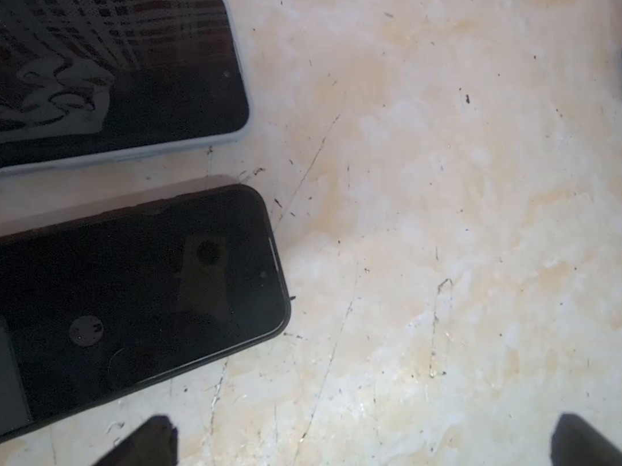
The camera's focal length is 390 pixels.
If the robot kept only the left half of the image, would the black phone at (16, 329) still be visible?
yes
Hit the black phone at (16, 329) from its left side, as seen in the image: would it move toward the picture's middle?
yes
